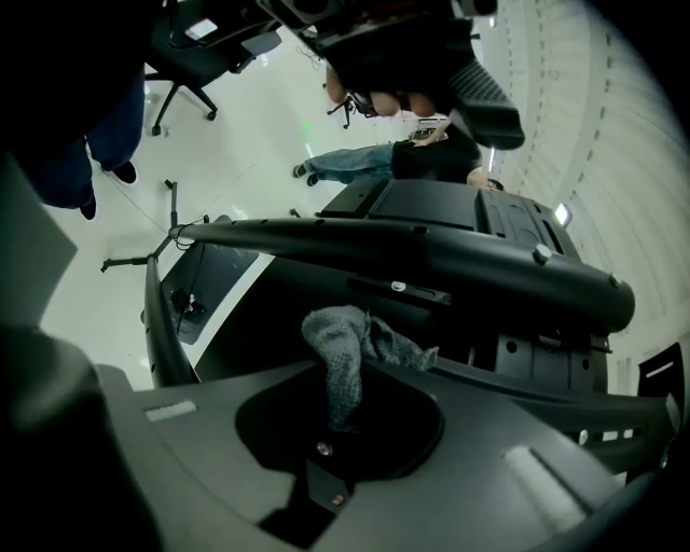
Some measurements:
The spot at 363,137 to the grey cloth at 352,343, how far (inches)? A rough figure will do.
They're about 127 inches apart.
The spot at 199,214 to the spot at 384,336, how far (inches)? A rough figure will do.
They're about 53 inches apart.
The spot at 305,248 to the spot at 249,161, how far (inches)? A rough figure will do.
They're about 57 inches apart.
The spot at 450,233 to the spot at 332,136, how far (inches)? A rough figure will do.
They're about 93 inches apart.
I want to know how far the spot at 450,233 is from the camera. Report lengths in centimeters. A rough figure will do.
Maybe 10 centimeters.
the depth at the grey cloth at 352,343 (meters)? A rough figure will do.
About 0.10 meters.
